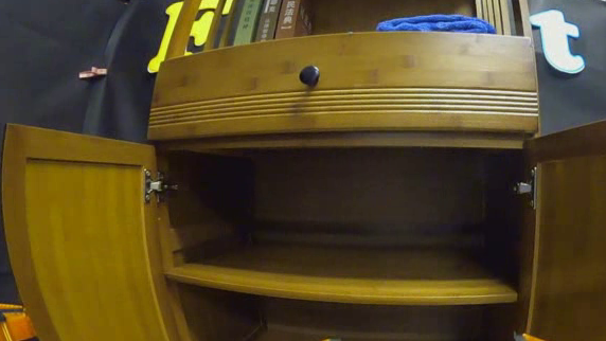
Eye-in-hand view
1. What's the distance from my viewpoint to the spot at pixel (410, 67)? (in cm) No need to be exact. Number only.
38
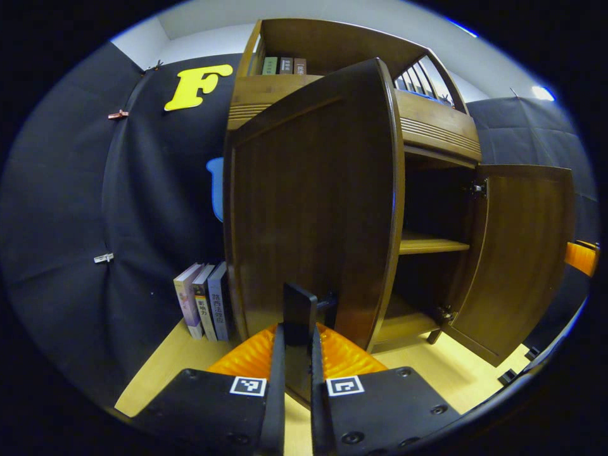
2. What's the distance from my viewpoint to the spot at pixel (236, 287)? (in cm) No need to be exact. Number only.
35
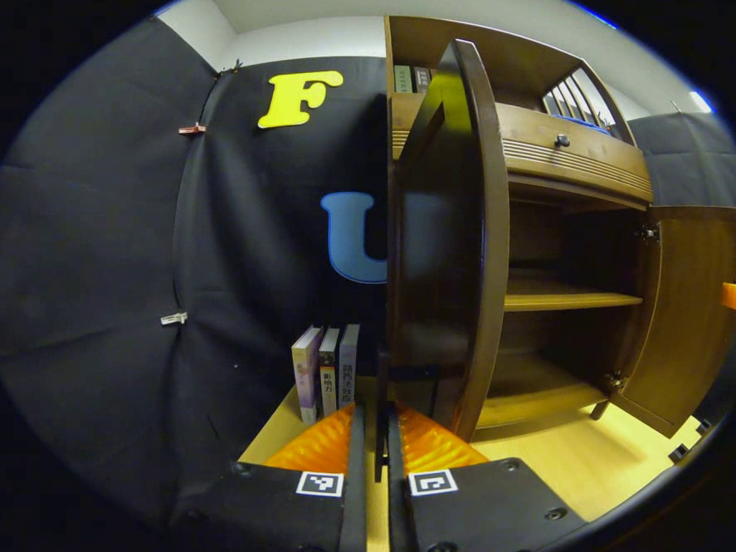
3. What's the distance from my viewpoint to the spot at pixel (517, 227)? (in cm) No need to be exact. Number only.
68
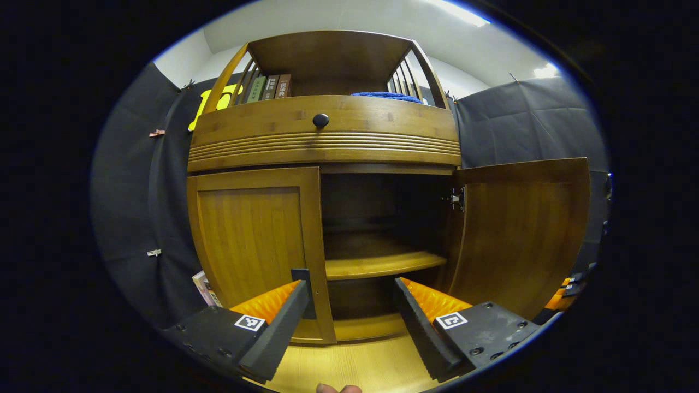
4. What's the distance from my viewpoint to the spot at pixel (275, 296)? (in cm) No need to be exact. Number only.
11
